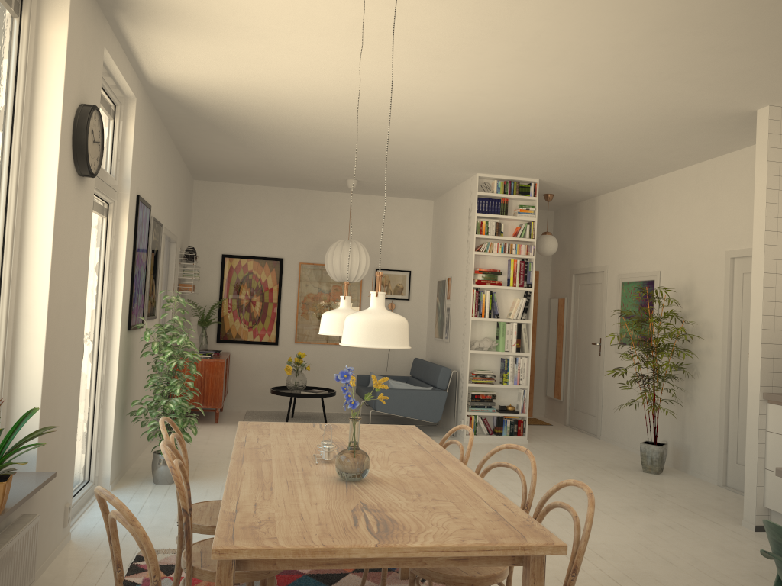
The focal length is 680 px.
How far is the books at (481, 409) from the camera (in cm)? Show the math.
Opposite edges: (467, 408), (496, 410)
Actual size ≈ 32.6 cm
Apparent size = sqrt((496 - 467)^2 + (410 - 408)^2) = 29 px
Distance from the camera = focal length * actual size / apparent size = 680 * 32.6 / 29 = 764.4 cm
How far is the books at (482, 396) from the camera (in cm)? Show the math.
Opposite edges: (468, 397), (496, 397)
Actual size ≈ 30.9 cm
Apparent size = 496 - 468 = 28 px
Distance from the camera = focal length * actual size / apparent size = 680 * 30.9 / 28 = 750.4 cm
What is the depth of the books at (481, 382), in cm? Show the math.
Opposite edges: (469, 382), (495, 382)
Actual size ≈ 28.7 cm
Apparent size = 495 - 469 = 26 px
Distance from the camera = focal length * actual size / apparent size = 680 * 28.7 / 26 = 750.6 cm
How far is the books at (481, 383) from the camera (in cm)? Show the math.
Opposite edges: (468, 383), (495, 383)
Actual size ≈ 28.6 cm
Apparent size = 495 - 468 = 27 px
Distance from the camera = focal length * actual size / apparent size = 680 * 28.6 / 27 = 720.3 cm
